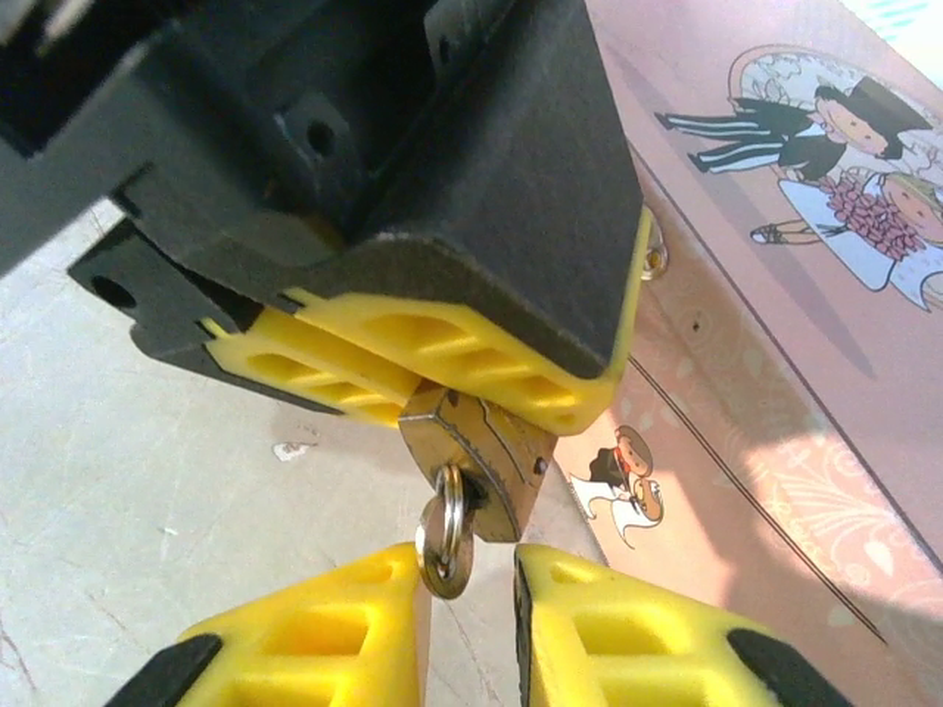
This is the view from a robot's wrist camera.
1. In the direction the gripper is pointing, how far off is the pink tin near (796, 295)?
Approx. 4.8 centimeters.
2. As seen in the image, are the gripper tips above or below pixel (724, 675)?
In the image, the gripper tips are above pixel (724, 675).
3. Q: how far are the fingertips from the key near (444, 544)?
Close to 1.0 centimeters.
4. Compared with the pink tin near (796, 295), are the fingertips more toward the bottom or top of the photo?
The fingertips are closer to the bottom edge than the pink tin near (796, 295).
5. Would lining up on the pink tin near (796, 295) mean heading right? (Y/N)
Y.
